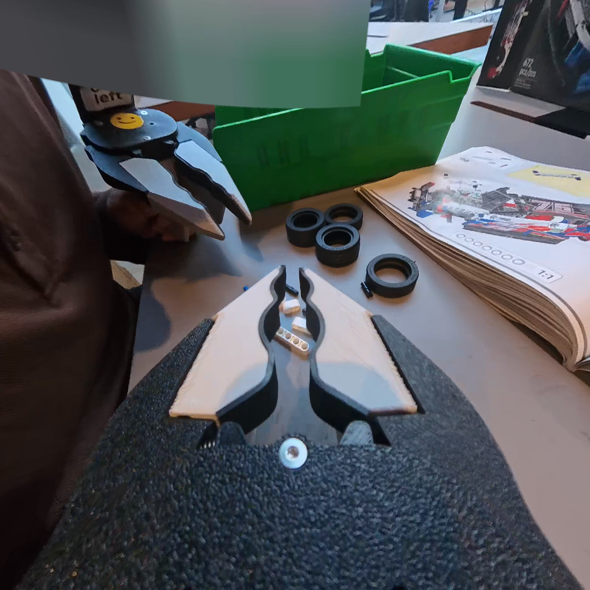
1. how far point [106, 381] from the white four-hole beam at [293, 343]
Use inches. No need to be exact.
6 inches
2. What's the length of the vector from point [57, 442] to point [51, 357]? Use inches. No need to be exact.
2 inches
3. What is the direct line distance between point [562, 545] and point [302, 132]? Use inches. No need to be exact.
13 inches
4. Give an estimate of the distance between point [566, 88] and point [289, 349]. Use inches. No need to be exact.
23 inches
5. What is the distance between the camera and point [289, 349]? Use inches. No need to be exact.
8 inches
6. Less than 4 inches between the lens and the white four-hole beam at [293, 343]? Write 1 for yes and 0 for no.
0
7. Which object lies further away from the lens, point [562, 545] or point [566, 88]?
point [566, 88]
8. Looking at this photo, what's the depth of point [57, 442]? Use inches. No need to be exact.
7 inches
